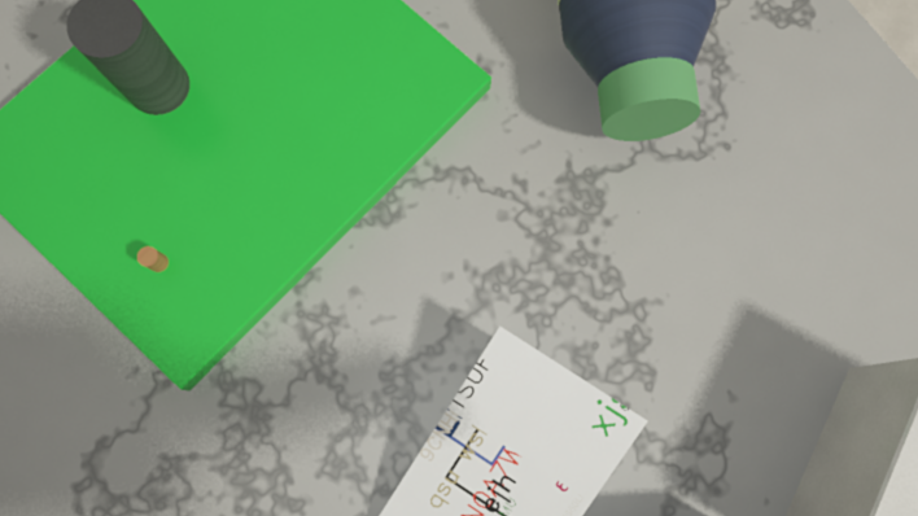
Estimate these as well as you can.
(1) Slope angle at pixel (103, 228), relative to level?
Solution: around 0°
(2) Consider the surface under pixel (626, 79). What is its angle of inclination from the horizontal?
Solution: around 39°
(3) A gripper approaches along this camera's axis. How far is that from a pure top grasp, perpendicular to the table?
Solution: around 14°
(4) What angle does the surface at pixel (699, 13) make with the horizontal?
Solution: around 50°
